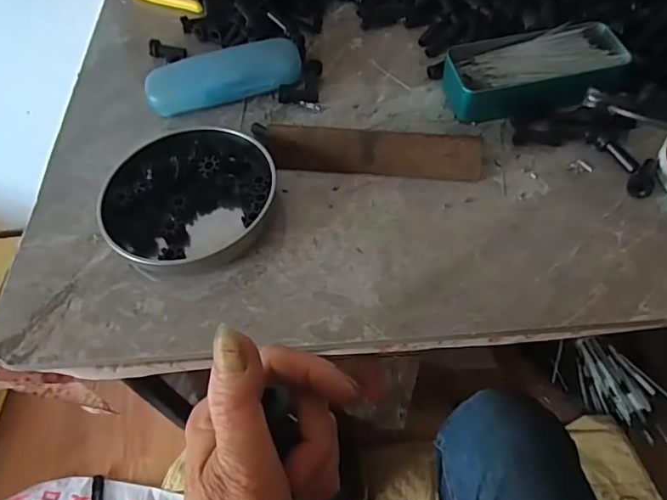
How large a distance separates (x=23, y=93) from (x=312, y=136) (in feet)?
5.19

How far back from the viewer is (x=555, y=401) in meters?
1.09

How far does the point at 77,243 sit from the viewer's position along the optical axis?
421 mm

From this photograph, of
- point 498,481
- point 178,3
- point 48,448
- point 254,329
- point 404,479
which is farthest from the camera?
point 48,448

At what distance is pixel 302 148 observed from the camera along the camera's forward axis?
44.1 cm

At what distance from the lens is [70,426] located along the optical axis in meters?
1.16

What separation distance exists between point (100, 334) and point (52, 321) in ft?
0.14

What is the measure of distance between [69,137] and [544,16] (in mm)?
502

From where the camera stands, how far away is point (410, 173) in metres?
0.43

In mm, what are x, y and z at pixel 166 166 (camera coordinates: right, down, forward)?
(-142, -71, 428)

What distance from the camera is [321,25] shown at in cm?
55.6

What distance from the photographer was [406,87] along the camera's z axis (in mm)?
499

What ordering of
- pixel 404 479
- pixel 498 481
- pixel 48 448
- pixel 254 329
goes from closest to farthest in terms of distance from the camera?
pixel 254 329 < pixel 498 481 < pixel 404 479 < pixel 48 448

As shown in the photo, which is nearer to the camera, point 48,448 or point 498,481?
point 498,481

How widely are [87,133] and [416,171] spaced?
32.5 centimetres

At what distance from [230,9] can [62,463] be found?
1.07m

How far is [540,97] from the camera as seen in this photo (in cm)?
46.6

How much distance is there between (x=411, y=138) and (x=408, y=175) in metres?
0.03

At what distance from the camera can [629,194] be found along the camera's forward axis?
40.8cm

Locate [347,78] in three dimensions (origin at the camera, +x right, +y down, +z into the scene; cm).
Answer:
(1.5, -17.5, 51.4)

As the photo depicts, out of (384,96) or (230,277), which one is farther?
(384,96)

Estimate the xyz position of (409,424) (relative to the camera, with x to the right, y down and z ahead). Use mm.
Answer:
(161, 369, 1091)

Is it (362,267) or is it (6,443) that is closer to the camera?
(362,267)
